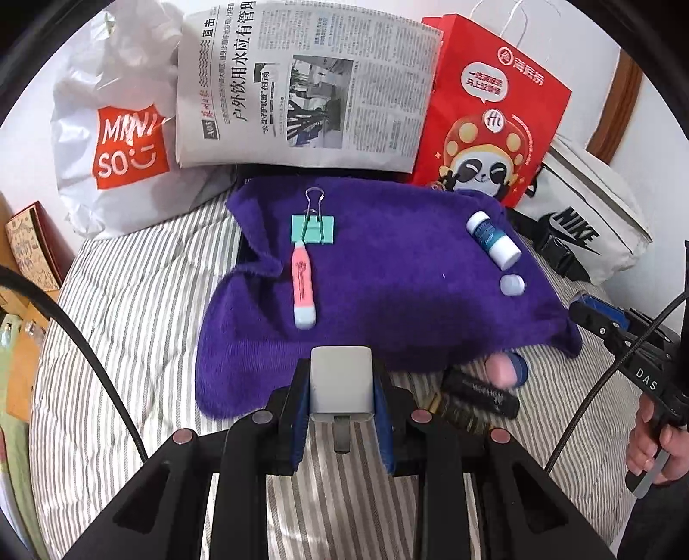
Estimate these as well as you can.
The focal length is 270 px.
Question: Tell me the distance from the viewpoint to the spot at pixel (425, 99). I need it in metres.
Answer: 0.222

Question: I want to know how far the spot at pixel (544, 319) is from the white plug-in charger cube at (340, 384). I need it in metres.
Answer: 0.245

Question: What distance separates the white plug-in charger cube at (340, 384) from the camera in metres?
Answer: 0.101

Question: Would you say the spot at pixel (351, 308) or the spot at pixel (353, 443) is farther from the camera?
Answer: spot at pixel (351, 308)

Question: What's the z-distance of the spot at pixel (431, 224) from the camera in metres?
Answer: 0.309

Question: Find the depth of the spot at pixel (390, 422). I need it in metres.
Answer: 0.076

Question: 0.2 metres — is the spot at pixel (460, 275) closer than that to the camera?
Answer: no

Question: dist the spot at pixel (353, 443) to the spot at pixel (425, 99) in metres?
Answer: 0.336

